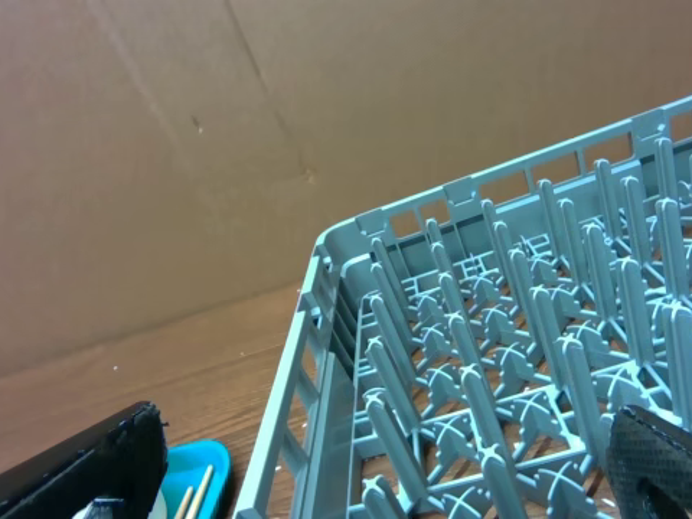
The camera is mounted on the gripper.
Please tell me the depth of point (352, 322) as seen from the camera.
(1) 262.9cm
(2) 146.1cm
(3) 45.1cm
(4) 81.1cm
(3)

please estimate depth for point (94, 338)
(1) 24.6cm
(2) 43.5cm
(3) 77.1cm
(3)

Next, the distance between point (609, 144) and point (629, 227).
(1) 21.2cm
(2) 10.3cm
(2)

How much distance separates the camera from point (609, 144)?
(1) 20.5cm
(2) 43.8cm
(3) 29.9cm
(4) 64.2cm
(2)

